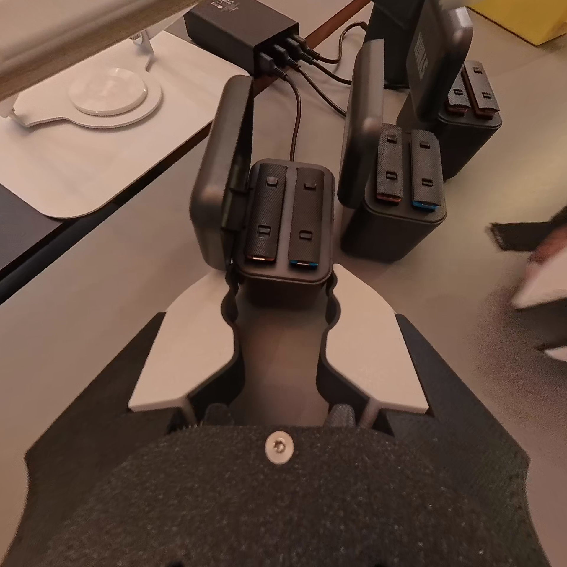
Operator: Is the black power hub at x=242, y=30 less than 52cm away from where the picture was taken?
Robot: yes
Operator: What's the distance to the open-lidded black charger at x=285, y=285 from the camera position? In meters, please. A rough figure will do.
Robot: around 0.11m
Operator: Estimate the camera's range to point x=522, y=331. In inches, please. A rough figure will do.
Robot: around 6in
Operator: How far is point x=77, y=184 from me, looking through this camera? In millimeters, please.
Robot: around 176mm
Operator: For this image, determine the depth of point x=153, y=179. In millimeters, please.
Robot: around 191mm
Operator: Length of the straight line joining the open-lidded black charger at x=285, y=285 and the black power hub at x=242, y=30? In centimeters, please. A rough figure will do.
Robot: around 27cm
